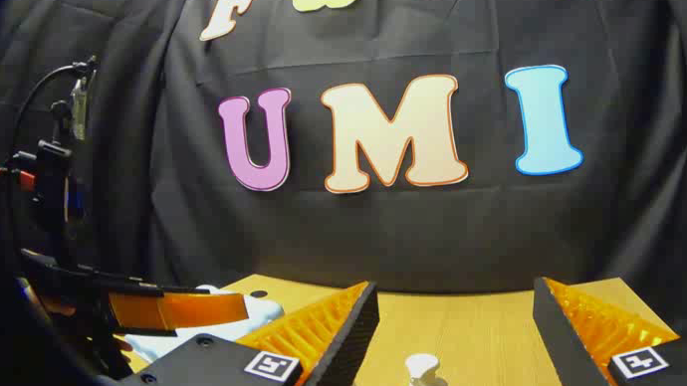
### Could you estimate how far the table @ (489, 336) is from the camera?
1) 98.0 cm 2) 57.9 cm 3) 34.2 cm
2

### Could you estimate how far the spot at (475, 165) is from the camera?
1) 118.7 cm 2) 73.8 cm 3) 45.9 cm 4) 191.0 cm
2

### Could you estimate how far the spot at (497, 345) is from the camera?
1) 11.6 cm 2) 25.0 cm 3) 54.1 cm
3

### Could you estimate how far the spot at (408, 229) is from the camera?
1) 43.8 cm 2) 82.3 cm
2

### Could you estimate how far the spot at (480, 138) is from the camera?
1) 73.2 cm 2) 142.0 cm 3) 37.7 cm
1

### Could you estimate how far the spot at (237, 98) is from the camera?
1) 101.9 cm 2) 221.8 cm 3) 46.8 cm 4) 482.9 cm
1

